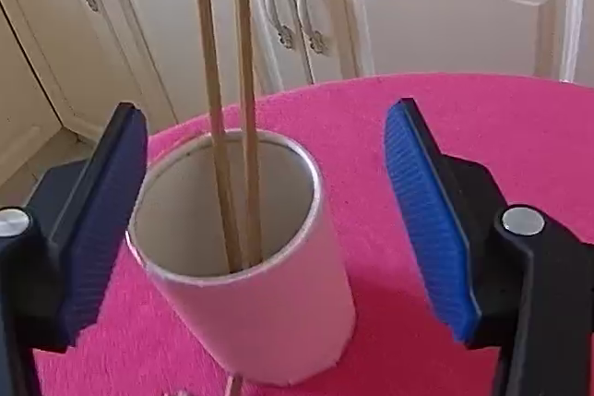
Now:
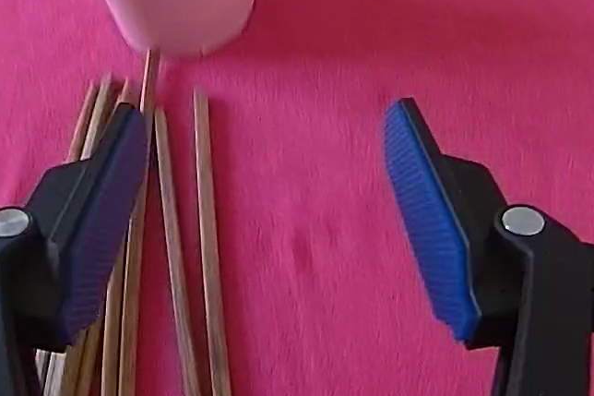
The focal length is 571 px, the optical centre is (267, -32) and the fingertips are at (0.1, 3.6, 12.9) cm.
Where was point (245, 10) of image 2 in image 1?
[343, 338]
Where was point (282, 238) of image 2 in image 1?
out of view
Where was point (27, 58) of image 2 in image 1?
[99, 344]
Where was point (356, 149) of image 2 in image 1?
out of view
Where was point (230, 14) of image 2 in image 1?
[324, 346]
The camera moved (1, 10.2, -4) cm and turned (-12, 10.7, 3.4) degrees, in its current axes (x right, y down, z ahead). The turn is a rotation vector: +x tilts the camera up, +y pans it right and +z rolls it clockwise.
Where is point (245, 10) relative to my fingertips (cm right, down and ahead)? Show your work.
In image 1: (343, 338)
Lens distortion: too large to triangulate
Depth ≈ 29.7 cm
Right of the camera = (x - centre x) * depth / focal length = (245 - 267) * 29.7 / 571 = -1.1 cm
Down from the camera = (y - centre y) * depth / focal length = (10 - (-32)) * 29.7 / 571 = 2.2 cm
From the fingertips = (right, down, depth) - fingertips = (-1.1, 2.2, 29.7) - (0.1, 3.6, 12.9) = (-1.2, -1.4, 16.8) cm
Between the fingers? no
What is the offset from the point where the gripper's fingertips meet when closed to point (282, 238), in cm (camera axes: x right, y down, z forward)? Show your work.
In image 1: out of view, so can't triangulate
Depth ≈ 20.8 cm
Right of the camera ≈ 0.6 cm
Down from the camera ≈ 10.7 cm
From the fingertips = (right, down, depth) - fingertips = (0.6, 10.7, 20.8) - (0.1, 3.6, 12.9) = (0.5, 7.1, 7.9) cm
Between the fingers? no
